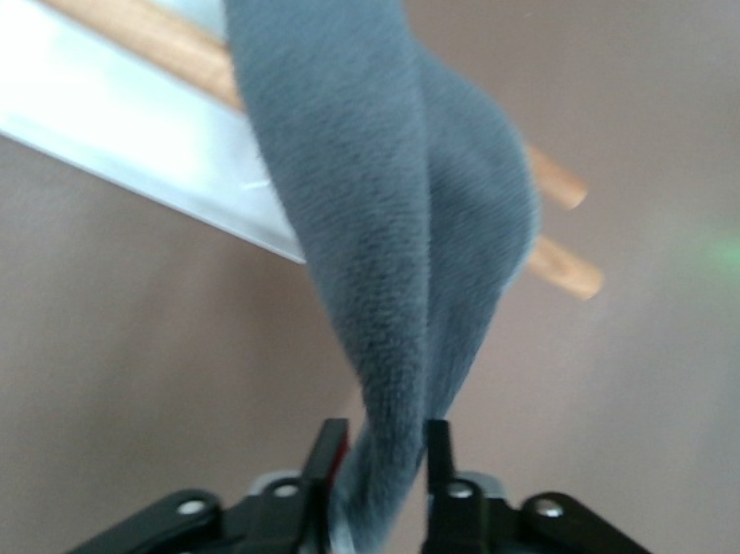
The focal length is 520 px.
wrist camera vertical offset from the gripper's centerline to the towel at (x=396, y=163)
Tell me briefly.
That's 0.088 m up, gripper frame.
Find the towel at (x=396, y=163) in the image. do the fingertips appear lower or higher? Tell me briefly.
In the image, the fingertips appear lower than the towel at (x=396, y=163).
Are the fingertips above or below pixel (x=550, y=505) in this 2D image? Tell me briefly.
In the 2D image, the fingertips are above pixel (x=550, y=505).
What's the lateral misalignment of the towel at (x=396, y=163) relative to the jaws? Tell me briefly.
From here, 0.004 m right.
